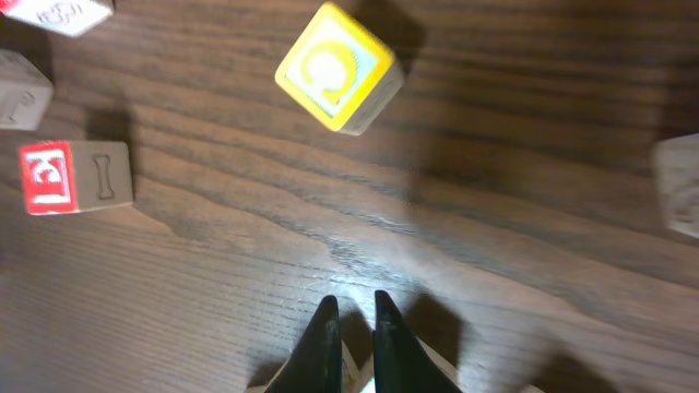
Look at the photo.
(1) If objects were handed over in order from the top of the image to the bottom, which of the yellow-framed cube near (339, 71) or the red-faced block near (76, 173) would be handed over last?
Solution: the red-faced block
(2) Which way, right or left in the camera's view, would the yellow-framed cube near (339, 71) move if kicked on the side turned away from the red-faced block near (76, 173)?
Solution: left
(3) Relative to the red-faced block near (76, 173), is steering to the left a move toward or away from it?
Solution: toward
